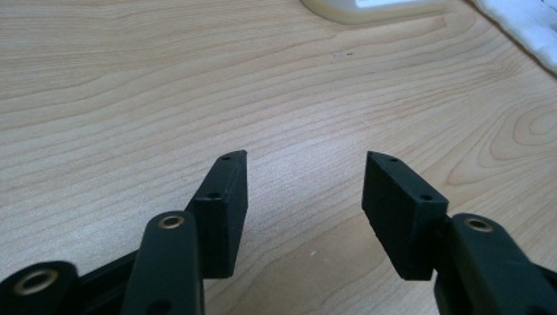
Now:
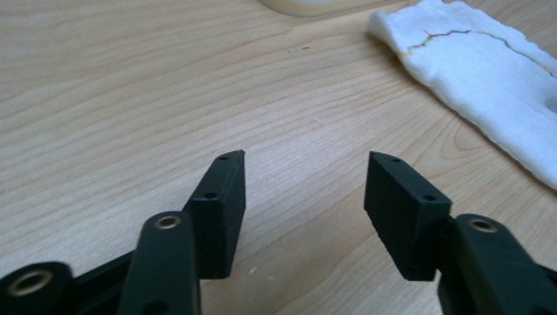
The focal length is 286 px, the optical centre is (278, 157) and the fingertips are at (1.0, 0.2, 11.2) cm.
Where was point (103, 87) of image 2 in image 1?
[169, 76]
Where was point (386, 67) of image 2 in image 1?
[424, 77]
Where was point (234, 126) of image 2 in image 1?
[289, 121]
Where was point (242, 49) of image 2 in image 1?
[292, 50]
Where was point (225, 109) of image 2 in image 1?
[279, 105]
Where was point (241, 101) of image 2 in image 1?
[293, 99]
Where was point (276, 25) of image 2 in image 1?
[322, 30]
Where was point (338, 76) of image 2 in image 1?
[380, 83]
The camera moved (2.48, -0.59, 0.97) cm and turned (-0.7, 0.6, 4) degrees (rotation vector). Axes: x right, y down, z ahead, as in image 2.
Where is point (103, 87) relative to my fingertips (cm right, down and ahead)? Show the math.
Same point in image 1: (169, 76)
Lens distortion: small
Without the rotation = (169, 76) rotated by (0.7, -0.6, -4) degrees = (160, 80)
Disparity in x = 160 − 103 = 57 px
Pixels from centre = 160 − 278 = -118 px
Depth = (focal length × move right − pixels from centre × move ahead) ÷ disparity = (286 × 2.48 − (-118) × 0.97) ÷ 57 = (709.28 − (-114.46)) ÷ 57 = 823.74 ÷ 57 = 14.5 cm
Right of the camera = (x − centre x) × depth ÷ focal length = (103 − 278) × 14.5 ÷ 286 = -8.9 cm
Down from the camera = (y − centre y) × depth ÷ focal length = (87 − 157) × 14.5 ÷ 286 = -3.5 cm
From the fingertips = (right, down, depth) − fingertips = (-8.9, -3.5, 14.5) − (1.0, 0.2, 11.2) = (-9.9, -3.7, 3.3) cm
Would the fingertips close on that exact spot? no
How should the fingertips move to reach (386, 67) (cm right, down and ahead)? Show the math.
Same point in image 1: (424, 77)
Lens distortion: small
Without the rotation = (424, 77) rotated by (0.7, -0.6, -4) degrees = (415, 64)
Disparity in x = 415 − 386 = 29 px
Pixels from centre = 415 − 278 = 137 px
Depth = (focal length × move right − pixels from centre × move ahead) ÷ disparity = (286 × 2.48 − 137 × 0.97) ÷ 29 = (709.28 − 132.89) ÷ 29 = 576.39 ÷ 29 = 19.9 cm
Right of the camera = (x − centre x) × depth ÷ focal length = (386 − 278) × 19.9 ÷ 286 = 7.5 cm
Down from the camera = (y − centre y) × depth ÷ focal length = (67 − 157) × 19.9 ÷ 286 = -6.3 cm
From the fingertips = (right, down, depth) − fingertips = (7.5, -6.3, 19.9) − (1.0, 0.2, 11.2) = (6.5, -6.5, 8.7) cm
Would the fingertips close on that exact spot? no
